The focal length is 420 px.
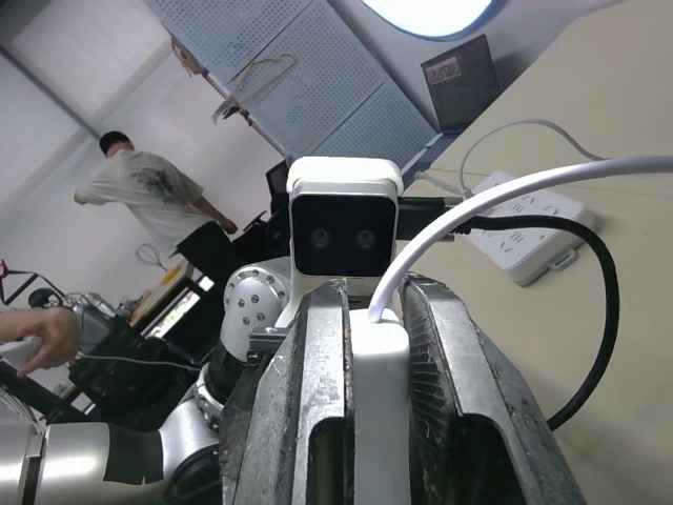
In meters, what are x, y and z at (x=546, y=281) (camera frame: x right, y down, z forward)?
(0.187, 0.025, 0.358)

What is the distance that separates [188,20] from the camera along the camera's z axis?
4.592 ft

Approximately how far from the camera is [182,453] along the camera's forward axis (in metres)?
0.30

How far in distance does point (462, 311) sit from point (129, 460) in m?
0.31

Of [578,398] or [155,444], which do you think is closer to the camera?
[578,398]

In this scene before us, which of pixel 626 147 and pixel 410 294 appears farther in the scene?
pixel 626 147

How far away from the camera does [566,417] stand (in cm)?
22.3

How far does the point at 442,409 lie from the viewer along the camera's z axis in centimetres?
6.3

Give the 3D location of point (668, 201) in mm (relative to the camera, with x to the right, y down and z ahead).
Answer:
(266, -40, 323)

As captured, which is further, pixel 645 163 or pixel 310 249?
pixel 310 249

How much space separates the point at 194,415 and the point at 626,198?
405 millimetres

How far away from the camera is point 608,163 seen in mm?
72

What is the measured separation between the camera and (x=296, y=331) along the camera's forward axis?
7.6 cm

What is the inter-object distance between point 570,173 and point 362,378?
0.06 meters

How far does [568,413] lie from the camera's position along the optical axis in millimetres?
221

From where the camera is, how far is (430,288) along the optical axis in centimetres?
8.5

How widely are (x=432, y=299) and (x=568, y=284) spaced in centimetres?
31.2

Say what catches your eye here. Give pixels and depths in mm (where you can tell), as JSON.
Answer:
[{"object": "thin white cord", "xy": [506, 195]}, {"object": "switch", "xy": [378, 420], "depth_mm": 77}, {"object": "person", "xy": [158, 205]}]
